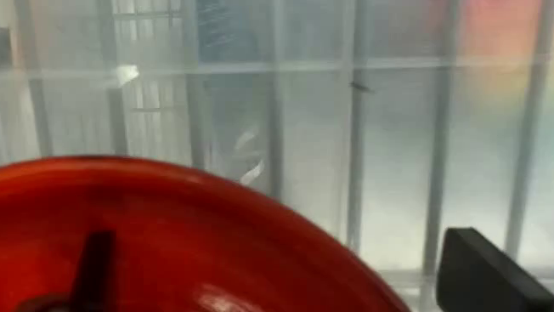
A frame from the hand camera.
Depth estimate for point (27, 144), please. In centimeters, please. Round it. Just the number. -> 16
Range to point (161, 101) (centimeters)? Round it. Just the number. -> 16
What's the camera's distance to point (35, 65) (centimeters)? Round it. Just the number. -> 15
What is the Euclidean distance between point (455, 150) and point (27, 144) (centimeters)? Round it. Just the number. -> 11
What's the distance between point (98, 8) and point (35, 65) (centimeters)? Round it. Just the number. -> 2
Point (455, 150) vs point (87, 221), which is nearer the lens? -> point (87, 221)
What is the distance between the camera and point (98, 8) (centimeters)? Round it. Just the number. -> 15
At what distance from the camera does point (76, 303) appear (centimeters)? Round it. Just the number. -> 12
